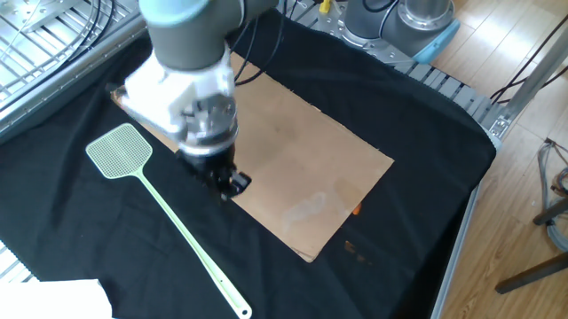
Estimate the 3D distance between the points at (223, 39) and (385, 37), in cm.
60.1
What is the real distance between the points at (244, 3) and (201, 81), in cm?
9.3
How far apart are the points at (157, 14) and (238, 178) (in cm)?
27.2
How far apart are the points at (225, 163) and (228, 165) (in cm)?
0.8
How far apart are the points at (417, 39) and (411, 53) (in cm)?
4.5
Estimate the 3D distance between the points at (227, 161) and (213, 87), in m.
0.141
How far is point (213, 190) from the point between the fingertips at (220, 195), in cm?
1.5
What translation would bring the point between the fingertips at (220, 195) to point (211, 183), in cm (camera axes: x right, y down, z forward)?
-1.2, -2.0, -1.7
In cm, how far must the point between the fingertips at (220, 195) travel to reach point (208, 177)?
4.9
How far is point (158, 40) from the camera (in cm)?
40.2
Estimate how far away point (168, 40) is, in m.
0.396
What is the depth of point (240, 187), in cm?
58.5
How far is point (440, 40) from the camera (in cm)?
84.7
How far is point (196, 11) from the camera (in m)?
0.375
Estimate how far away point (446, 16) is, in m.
0.818
